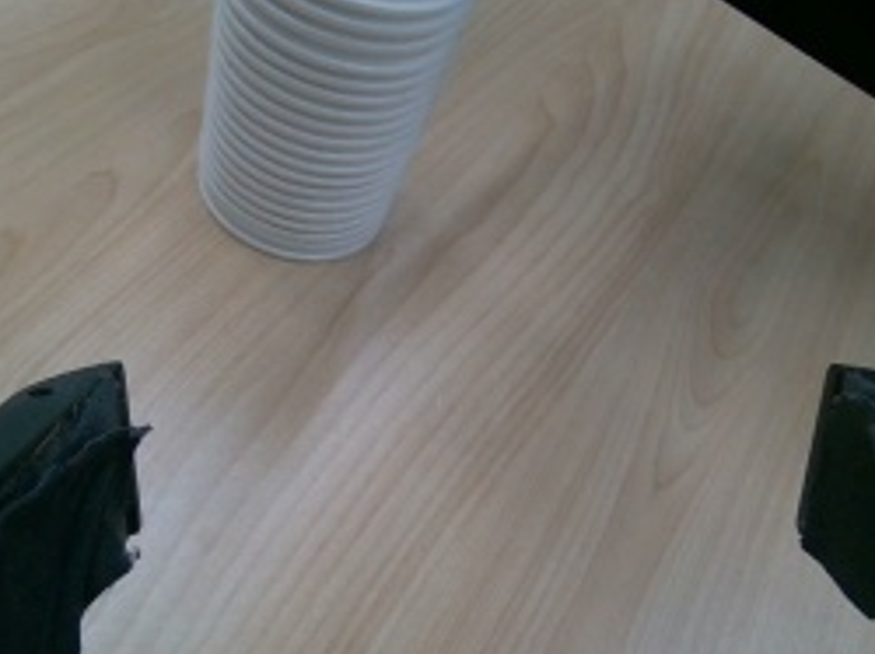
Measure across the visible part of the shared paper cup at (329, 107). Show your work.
Physical size: about 6.8 cm
Edge pixels: (209, 95), (425, 118)
Size in pixels = sqrt((425 - 209)^2 + (118 - 95)^2) = 217 px
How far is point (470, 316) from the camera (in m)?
0.282
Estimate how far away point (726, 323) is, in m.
0.318
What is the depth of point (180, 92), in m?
0.301
